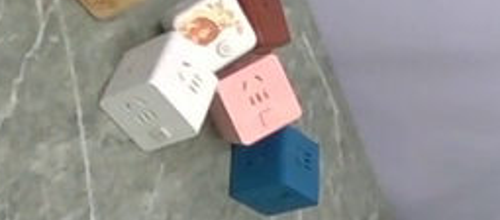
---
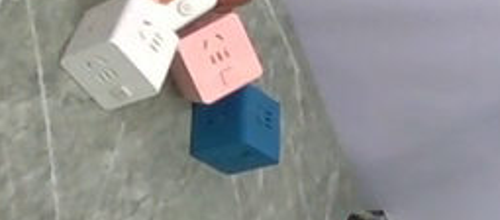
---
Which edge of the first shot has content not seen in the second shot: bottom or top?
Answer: top
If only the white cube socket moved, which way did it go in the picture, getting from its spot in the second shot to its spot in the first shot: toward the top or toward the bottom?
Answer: toward the bottom
